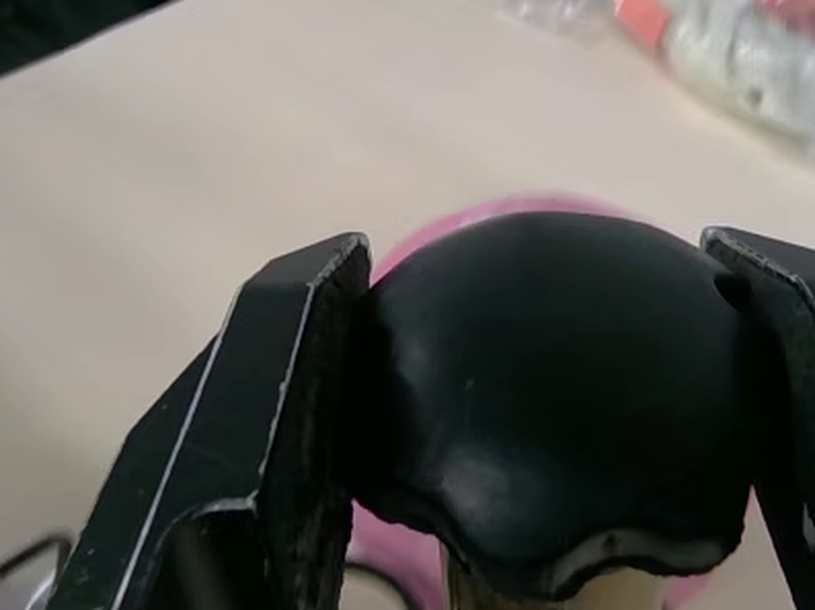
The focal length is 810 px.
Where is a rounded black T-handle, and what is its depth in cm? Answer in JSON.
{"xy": [561, 368], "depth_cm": 7.1}
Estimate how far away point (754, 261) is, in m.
0.084
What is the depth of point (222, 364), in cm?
6.8
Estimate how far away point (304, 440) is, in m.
0.068
